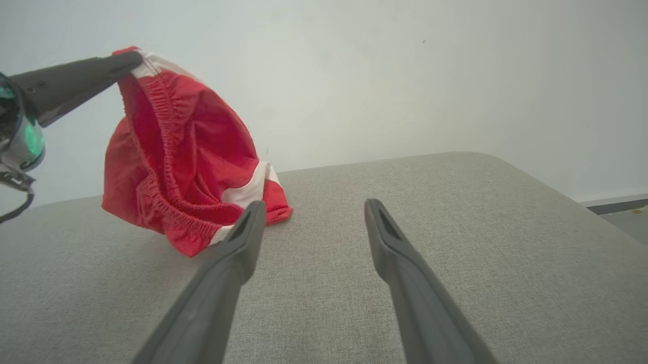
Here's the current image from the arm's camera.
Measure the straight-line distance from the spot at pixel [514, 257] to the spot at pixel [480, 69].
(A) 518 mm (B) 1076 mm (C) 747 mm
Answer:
(A) 518 mm
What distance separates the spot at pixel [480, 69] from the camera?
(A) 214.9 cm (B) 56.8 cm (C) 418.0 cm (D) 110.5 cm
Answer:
(B) 56.8 cm
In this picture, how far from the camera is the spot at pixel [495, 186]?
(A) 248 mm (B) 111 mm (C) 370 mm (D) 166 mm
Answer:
(C) 370 mm
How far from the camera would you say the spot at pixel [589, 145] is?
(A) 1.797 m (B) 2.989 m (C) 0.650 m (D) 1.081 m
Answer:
(C) 0.650 m
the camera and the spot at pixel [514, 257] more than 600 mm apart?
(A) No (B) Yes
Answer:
(A) No
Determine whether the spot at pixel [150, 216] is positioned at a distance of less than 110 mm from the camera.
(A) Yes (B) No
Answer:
(B) No
